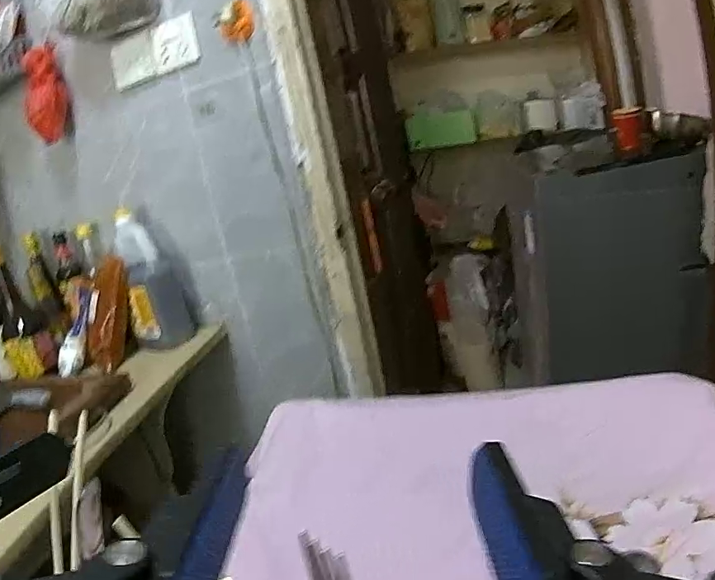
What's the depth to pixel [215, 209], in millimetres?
833 millimetres
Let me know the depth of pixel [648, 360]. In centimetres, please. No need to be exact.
113 centimetres
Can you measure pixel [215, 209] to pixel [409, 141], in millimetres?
1171 millimetres
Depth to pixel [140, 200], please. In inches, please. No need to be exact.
34 inches
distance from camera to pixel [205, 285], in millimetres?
889 millimetres
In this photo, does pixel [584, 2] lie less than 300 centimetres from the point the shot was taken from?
yep
